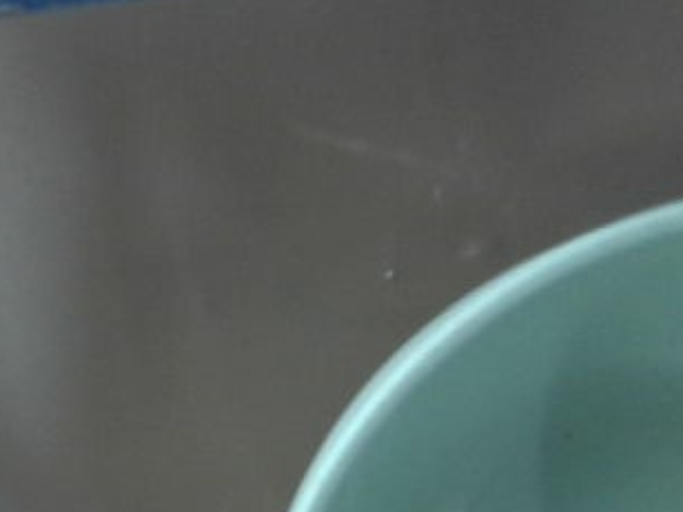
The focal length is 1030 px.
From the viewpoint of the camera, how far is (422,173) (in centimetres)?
17.5

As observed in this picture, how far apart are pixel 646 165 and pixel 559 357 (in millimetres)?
40

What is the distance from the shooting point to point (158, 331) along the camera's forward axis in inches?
6.66

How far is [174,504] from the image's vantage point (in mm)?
172

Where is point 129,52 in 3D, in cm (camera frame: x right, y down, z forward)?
(-3.4, -3.3, 16.5)

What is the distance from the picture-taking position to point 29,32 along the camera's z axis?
0.163 metres

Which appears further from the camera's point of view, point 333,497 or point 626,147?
point 626,147

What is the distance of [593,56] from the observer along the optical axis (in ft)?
0.583

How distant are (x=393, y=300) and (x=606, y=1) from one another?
59 millimetres

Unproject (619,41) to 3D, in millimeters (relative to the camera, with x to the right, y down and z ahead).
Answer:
(44, -34, 178)

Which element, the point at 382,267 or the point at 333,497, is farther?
the point at 382,267

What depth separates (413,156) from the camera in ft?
0.571

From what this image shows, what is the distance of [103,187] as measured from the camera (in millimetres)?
166

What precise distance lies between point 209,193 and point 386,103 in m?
0.032

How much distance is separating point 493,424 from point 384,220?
0.124ft

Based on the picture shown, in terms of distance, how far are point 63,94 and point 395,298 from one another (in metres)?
0.064

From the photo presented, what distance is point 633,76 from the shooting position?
17.9 centimetres

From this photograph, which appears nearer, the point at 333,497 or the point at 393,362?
the point at 333,497

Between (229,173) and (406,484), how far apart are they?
57mm

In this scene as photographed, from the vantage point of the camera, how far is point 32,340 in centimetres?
16.6

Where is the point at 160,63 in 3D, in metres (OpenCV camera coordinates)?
(-0.029, -0.031, 0.166)
